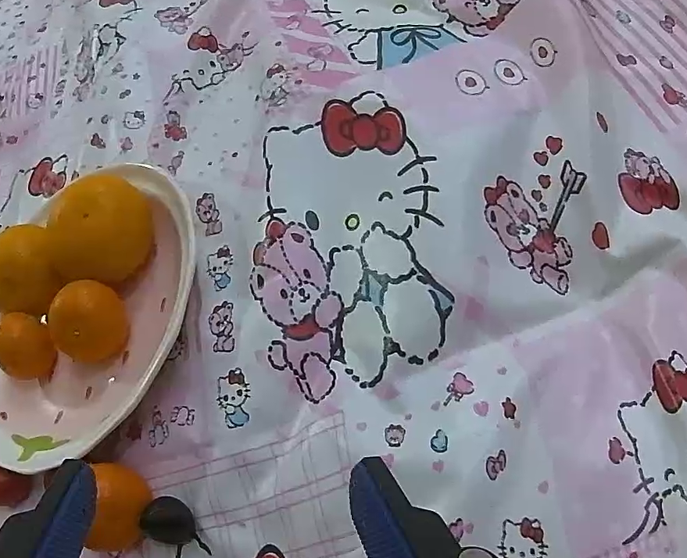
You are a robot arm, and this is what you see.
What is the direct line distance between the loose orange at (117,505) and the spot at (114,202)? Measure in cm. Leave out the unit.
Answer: 15.6
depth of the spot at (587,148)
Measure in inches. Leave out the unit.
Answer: 7.3
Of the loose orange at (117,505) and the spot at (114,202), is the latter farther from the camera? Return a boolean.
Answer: True
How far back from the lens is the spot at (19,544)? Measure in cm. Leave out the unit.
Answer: 6.0
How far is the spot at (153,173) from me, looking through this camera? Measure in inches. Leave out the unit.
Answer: 10.2
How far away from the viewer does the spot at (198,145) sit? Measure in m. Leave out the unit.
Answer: 0.275
